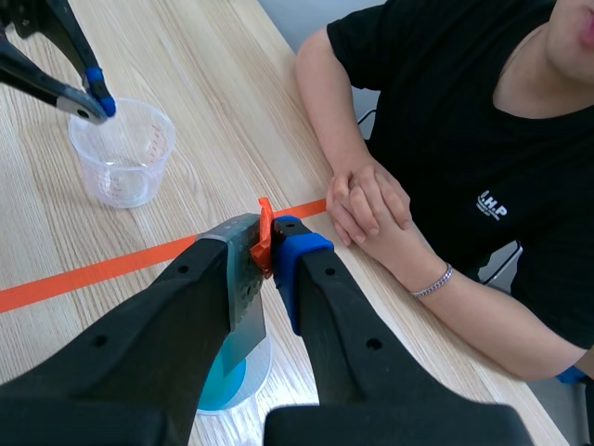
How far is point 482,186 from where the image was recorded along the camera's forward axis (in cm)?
54.2

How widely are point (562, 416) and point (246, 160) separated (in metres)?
1.78

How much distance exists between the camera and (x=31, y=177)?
0.37m

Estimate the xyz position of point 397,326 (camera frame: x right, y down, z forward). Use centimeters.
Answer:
(12.3, 13.6, 46.9)

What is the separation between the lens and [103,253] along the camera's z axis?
36.5 cm

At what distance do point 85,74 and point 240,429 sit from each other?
316 mm

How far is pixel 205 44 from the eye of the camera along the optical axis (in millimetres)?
603

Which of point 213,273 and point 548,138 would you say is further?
point 548,138

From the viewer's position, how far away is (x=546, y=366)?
47.9cm

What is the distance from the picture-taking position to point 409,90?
570 millimetres

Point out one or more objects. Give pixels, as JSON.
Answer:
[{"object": "orange-red clip", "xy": [264, 236]}]

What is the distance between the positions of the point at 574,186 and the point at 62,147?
24.70 inches

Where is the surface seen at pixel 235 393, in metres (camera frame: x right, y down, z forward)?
(-0.059, 0.152, 0.319)

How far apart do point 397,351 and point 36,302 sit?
363 mm

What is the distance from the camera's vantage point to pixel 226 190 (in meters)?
0.47

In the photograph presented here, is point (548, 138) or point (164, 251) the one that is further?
point (548, 138)

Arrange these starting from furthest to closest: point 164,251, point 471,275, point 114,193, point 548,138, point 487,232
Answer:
point 471,275, point 487,232, point 548,138, point 164,251, point 114,193

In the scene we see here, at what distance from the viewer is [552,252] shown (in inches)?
19.14
